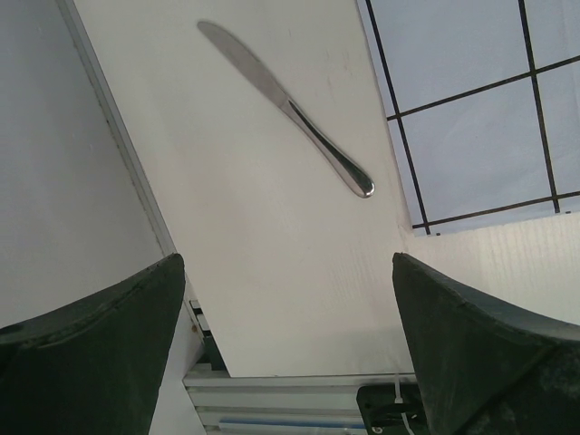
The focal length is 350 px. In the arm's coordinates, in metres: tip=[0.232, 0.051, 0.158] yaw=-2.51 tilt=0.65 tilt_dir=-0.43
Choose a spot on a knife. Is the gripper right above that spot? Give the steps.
Knife: at (285, 104)
Where the gripper would land: (353, 187)
Offset right in the picture ~ -0.055 m
Offset up in the picture ~ 0.062 m
Picture right, in the arm's axes = (cos(yaw), sin(yaw)) = (cos(-2.51), sin(-2.51)) = (-0.807, -0.590)
Picture up, in the arm's axes = (-sin(yaw), cos(yaw)) = (0.590, -0.807)
Move = offset right * picture right + offset up * picture up = -0.055 * (-0.807, -0.590) + 0.062 * (0.590, -0.807) = (0.081, -0.018) m
New position = tip + move = (0.232, 0.051) + (0.081, -0.018) = (0.313, 0.033) m
Length of the move = sqrt(0.081**2 + (-0.018)**2) = 0.083 m
Lined up (within 0.02 m)? 0.083 >= 0.02, so no
